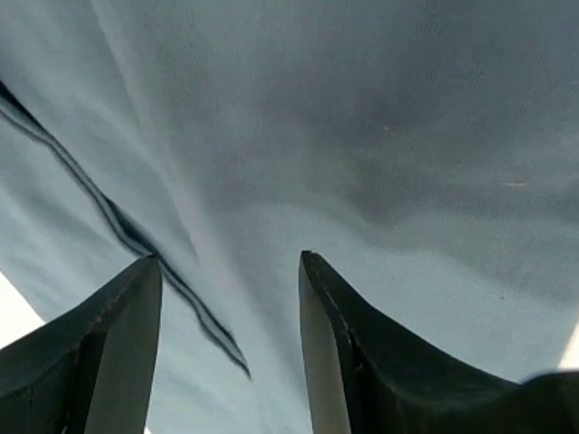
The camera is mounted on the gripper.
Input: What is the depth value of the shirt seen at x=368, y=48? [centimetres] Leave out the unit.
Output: 12.1
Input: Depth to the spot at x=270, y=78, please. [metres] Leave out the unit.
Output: 0.136
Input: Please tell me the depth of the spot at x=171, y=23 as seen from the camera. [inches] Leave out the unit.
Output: 5.2
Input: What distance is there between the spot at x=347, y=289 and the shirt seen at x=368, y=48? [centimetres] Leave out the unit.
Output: 4.8
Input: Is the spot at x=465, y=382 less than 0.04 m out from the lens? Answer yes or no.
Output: No
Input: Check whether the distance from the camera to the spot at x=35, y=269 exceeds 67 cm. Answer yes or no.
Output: No
